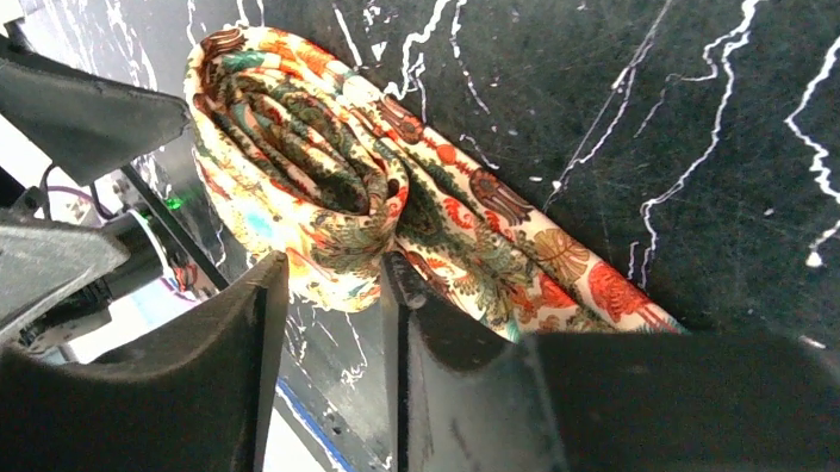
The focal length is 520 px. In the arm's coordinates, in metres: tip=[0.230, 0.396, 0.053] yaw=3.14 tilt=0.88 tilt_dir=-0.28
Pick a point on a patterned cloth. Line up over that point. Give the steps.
Patterned cloth: pixel (341, 185)
Spot straight below the gripper: (331, 260)
Offset right in the image ~ -0.011 m
Offset up in the image ~ 0.015 m
Image right, in the arm's axes = (cos(yaw), sin(yaw)) = (cos(3.14), sin(3.14)) = (-1.000, 0.002)
Image up, in the arm's axes = (-sin(yaw), cos(yaw)) = (-0.002, -1.000)
Move = offset right * image right + offset up * image up = -0.011 * (-1.000, 0.002) + 0.015 * (-0.002, -1.000) = (0.011, -0.015) m
Target = tip + move = (0.230, 0.396) + (0.011, -0.015) = (0.241, 0.381) m
Length of the move = sqrt(0.011**2 + (-0.015)**2) = 0.019 m
Lined up already (within 0.02 m)? 0.019 < 0.02, so yes
